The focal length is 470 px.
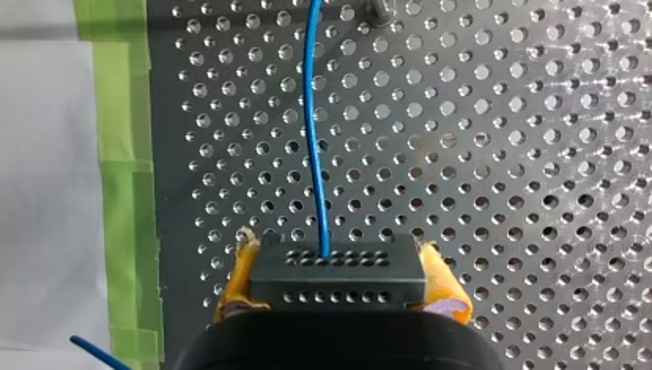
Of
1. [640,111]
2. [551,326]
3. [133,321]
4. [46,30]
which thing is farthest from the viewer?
[133,321]

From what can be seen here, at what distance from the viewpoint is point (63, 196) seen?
34.9cm

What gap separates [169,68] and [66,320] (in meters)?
0.21

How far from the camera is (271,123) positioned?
31.1 centimetres

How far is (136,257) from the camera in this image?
34.4 centimetres

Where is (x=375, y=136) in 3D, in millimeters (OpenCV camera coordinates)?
(31, -31, 301)

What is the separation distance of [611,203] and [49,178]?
14.95 inches

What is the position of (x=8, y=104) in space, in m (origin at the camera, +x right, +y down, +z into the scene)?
(-0.229, -0.058, 0.346)

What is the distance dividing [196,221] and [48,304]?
14.7cm

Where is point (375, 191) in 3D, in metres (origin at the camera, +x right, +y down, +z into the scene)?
(0.032, 0.004, 0.307)

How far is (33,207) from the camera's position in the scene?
1.172ft

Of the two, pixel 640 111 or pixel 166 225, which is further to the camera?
pixel 166 225

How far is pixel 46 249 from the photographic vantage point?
0.36 metres

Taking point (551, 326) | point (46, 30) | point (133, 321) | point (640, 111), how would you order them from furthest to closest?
point (133, 321) → point (46, 30) → point (551, 326) → point (640, 111)

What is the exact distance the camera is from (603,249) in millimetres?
291

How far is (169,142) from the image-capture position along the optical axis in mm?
325

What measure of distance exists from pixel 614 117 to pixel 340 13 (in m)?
0.17

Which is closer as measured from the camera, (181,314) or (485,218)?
(485,218)

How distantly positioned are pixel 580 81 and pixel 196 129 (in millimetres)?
240

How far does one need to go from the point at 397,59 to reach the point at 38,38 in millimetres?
246

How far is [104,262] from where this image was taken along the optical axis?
0.35 metres

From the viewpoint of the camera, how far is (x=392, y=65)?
0.961 ft

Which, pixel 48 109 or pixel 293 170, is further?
pixel 48 109
